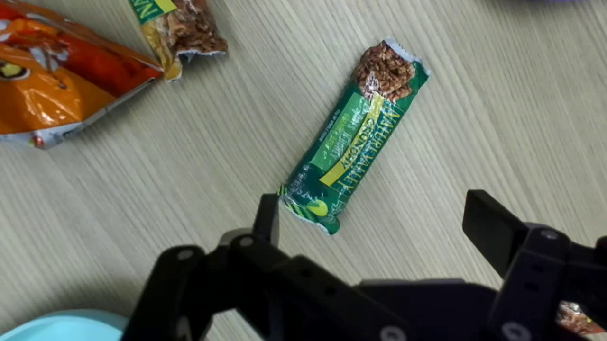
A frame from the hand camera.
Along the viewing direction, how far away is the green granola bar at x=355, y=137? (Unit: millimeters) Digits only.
219
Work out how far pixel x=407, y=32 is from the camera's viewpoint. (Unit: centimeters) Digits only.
23.6
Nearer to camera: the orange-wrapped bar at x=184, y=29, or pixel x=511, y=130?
orange-wrapped bar at x=184, y=29
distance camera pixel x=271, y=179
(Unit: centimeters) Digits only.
24.8
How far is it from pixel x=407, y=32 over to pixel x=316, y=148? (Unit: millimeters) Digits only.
102
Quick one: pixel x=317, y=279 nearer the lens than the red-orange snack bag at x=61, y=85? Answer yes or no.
Yes
